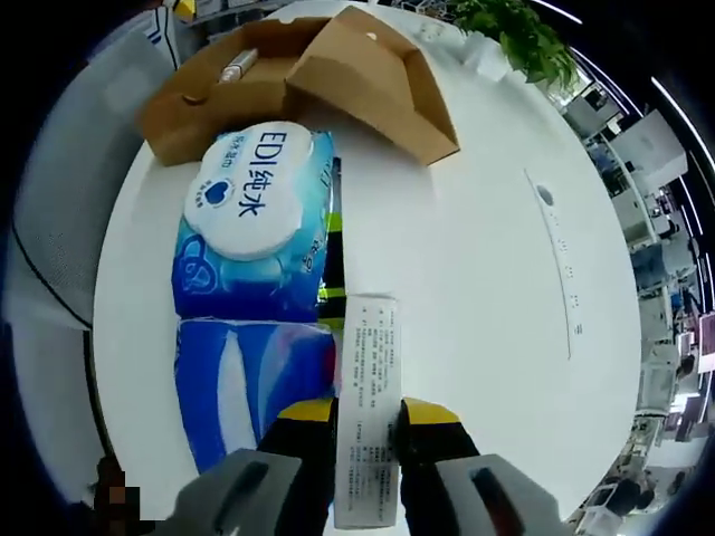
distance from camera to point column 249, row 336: 10.0 centimeters
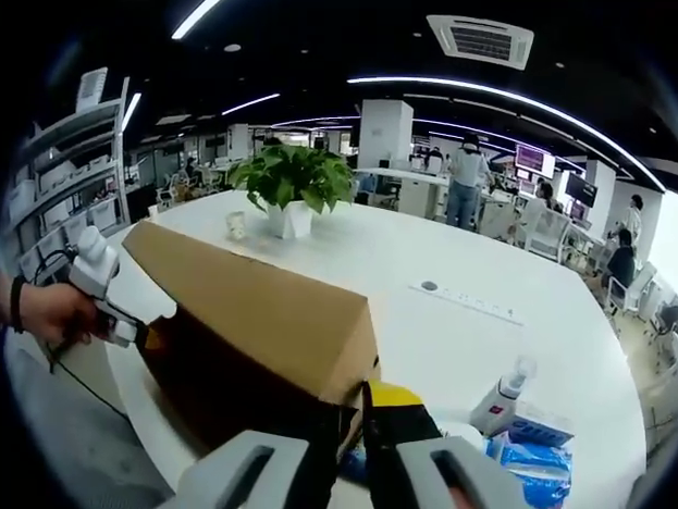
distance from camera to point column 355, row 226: 86.7 centimeters
